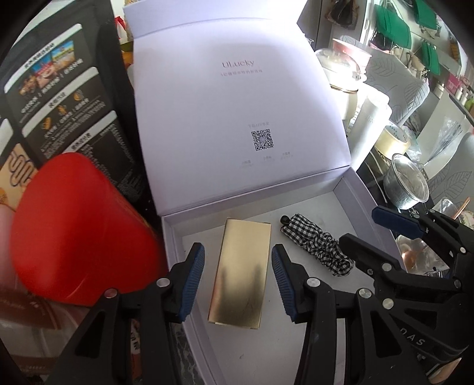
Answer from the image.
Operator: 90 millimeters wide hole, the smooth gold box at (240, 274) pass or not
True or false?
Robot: true
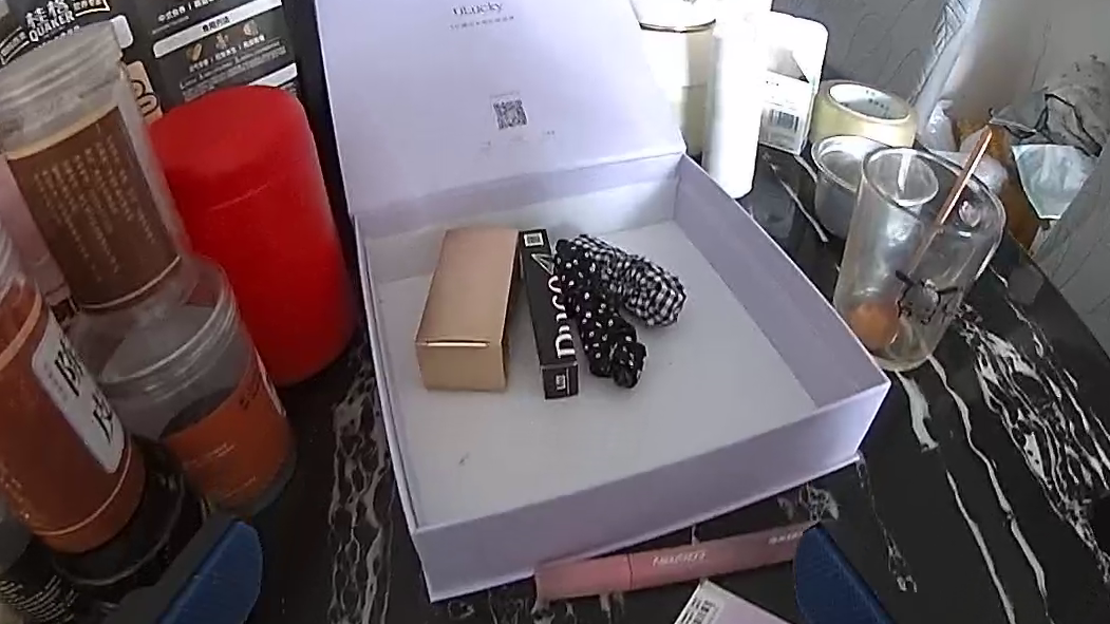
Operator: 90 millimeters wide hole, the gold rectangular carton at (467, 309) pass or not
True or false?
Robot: true
